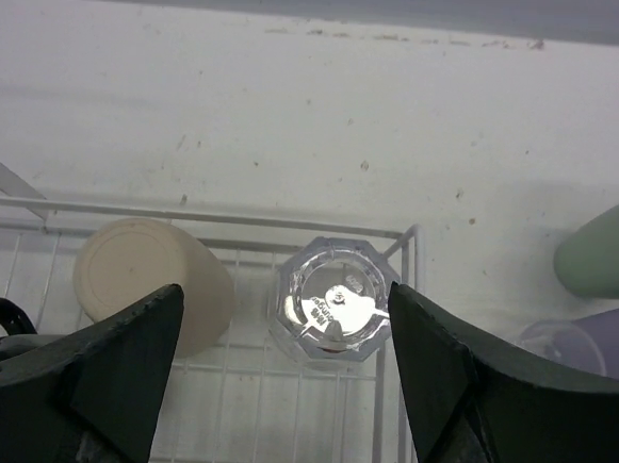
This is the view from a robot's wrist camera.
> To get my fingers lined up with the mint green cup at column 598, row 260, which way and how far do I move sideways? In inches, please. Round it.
right 9
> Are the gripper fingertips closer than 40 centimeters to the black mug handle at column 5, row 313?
Yes
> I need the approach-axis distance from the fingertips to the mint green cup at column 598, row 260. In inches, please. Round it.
5
